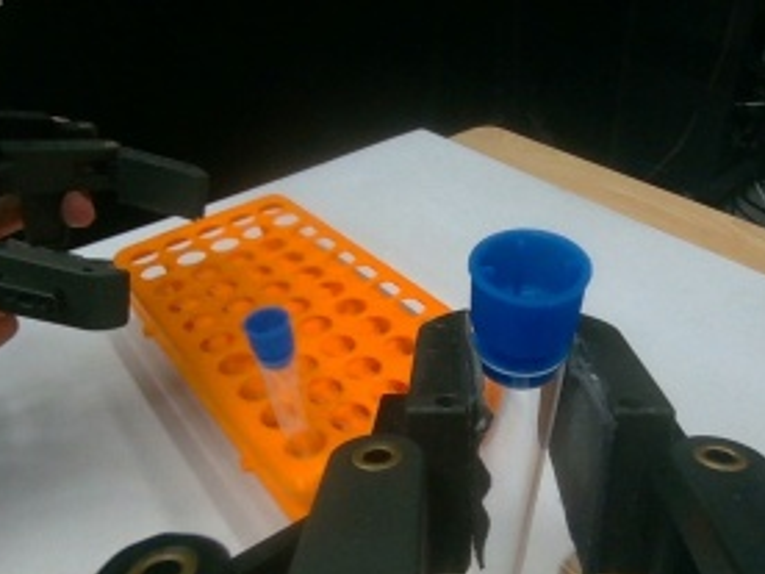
the blue cap near (x=530, y=267)_width: 13 millimetres.
the blue cap near (x=530, y=267) overall length: 20 millimetres.
camera depth of the orange rack: 373 millimetres.
the orange rack near (x=256, y=256) distance from the blue cap near (x=530, y=267): 326 millimetres.
